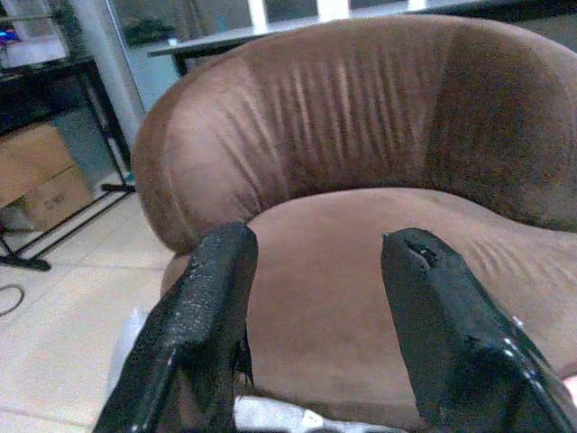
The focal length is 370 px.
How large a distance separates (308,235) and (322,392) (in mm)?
294

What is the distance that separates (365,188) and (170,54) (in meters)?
0.709

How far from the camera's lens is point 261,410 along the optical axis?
0.474 metres

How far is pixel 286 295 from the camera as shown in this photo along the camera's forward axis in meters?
0.569

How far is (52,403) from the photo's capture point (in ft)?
3.144

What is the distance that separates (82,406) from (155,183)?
2.198 feet

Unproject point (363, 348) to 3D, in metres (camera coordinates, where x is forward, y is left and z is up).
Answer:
(0.485, -0.096, -0.178)

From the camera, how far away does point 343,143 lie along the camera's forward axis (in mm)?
844

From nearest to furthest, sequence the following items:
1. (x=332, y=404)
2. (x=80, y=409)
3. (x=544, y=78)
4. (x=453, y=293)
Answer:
(x=453, y=293) < (x=332, y=404) < (x=544, y=78) < (x=80, y=409)

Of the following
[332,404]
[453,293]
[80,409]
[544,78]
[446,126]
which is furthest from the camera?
[80,409]

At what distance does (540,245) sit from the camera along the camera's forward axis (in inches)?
23.79

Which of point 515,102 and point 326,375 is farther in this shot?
point 515,102

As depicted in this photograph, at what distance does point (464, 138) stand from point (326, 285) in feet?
1.407

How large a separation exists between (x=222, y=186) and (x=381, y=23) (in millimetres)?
513

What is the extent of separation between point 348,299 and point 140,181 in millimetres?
441

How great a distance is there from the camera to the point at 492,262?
0.568 meters

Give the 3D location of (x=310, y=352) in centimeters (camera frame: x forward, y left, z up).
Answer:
(49.7, -2.6, -18.7)

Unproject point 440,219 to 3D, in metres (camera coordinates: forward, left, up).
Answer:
(0.695, -0.282, -0.010)

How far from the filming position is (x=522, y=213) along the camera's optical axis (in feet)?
2.204

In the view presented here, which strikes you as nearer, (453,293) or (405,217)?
(453,293)

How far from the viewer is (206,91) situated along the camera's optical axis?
77.8 cm

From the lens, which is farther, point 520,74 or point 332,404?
point 520,74

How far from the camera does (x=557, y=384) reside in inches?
2.17
